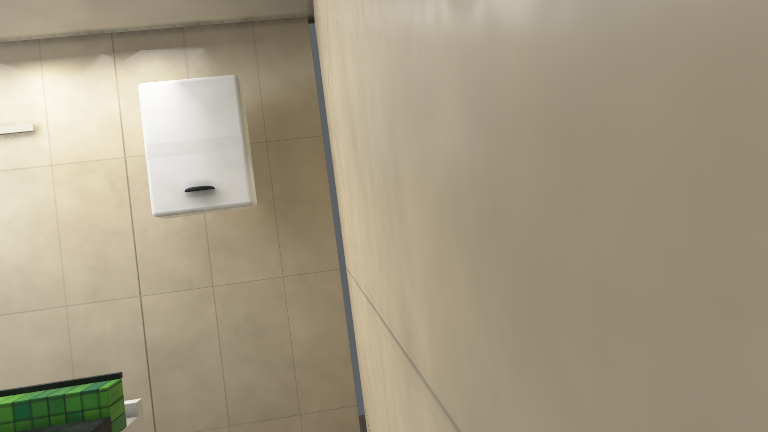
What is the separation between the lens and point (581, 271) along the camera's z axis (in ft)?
0.37

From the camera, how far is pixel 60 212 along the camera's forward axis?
217.5 cm

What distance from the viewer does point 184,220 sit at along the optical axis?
222.5 cm

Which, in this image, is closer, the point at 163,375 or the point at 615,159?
the point at 615,159

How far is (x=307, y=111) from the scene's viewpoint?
2.31 metres

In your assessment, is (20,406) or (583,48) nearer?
(583,48)

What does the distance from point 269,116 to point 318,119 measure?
8.52 inches

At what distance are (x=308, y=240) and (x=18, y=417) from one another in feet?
3.83

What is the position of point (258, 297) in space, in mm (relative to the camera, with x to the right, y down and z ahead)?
(-546, 354, 2237)

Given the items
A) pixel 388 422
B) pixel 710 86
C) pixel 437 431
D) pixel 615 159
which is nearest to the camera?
pixel 710 86

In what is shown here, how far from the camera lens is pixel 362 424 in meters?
3.72

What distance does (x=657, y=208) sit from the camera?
85mm

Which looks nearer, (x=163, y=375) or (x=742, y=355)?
(x=742, y=355)

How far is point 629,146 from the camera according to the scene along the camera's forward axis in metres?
0.09

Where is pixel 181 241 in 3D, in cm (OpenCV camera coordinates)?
(-87.3, 11.0, 221.8)

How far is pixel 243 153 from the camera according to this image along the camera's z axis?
1.99 m

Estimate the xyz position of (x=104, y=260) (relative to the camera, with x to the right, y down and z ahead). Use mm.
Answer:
(-1185, 189, 2182)

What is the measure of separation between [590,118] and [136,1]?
2.31 meters

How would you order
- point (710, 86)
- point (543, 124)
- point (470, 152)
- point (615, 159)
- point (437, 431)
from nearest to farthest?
1. point (710, 86)
2. point (615, 159)
3. point (543, 124)
4. point (470, 152)
5. point (437, 431)

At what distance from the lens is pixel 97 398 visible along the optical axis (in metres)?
1.60

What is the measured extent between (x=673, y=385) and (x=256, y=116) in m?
2.33

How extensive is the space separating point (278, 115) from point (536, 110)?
226.4 cm
